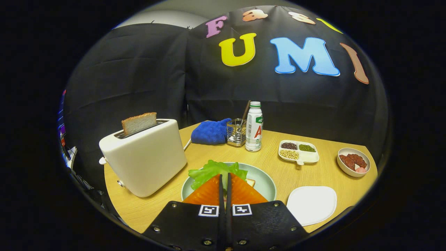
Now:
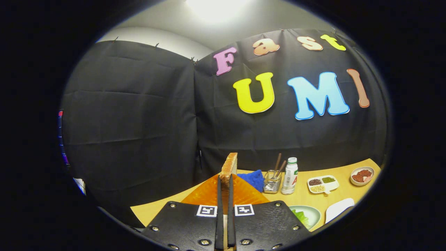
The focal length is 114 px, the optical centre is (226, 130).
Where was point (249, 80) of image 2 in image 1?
[234, 39]
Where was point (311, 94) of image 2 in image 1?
[294, 52]
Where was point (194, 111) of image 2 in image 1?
[184, 69]
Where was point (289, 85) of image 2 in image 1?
[272, 43]
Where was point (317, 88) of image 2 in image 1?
[301, 47]
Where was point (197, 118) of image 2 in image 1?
[186, 74]
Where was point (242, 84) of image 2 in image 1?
[226, 42]
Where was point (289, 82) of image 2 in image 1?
[272, 40]
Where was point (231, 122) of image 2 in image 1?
[214, 76]
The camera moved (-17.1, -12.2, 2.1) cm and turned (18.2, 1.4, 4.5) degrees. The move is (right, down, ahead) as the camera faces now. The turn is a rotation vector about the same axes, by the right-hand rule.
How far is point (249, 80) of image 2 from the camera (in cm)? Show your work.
In image 1: (234, 39)
Lens distortion: too large to triangulate
Estimated depth ≈ 72.0 cm
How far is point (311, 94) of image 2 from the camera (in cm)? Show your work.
In image 1: (294, 52)
Lens distortion: too large to triangulate
Estimated depth ≈ 48.1 cm
